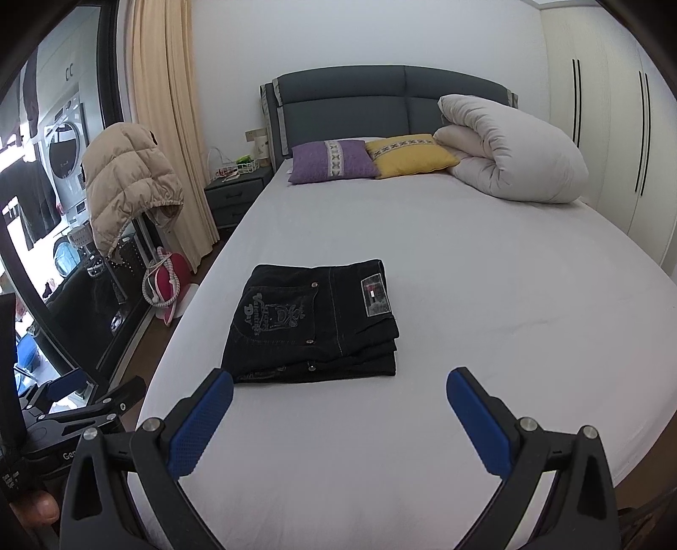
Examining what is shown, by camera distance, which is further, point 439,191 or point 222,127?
point 222,127

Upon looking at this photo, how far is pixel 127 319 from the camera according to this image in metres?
1.18

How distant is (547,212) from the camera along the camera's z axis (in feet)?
2.32

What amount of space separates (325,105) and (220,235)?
3.864ft

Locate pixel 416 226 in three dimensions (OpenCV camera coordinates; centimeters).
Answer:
(20.9, -17.3, 64.6)

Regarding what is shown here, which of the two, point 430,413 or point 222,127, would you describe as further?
point 222,127

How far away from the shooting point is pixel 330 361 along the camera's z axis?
32.8cm

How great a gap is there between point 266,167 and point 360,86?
0.88m

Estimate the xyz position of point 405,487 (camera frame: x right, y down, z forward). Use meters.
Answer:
(0.071, 0.202, 0.208)

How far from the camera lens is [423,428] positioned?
260mm

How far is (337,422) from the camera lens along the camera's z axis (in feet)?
0.92

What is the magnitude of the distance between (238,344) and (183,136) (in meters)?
1.61

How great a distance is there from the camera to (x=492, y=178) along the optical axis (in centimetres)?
78.8

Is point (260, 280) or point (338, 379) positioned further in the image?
point (260, 280)

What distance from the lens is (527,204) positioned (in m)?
0.77

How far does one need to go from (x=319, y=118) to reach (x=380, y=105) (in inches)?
16.65

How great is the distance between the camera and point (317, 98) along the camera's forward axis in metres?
1.37

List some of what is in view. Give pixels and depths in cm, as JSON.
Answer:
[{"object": "black pants", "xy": [313, 322], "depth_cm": 39.3}, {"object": "rolled duvet", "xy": [508, 148], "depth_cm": 67.2}, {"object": "bed", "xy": [487, 296], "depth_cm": 41.7}]
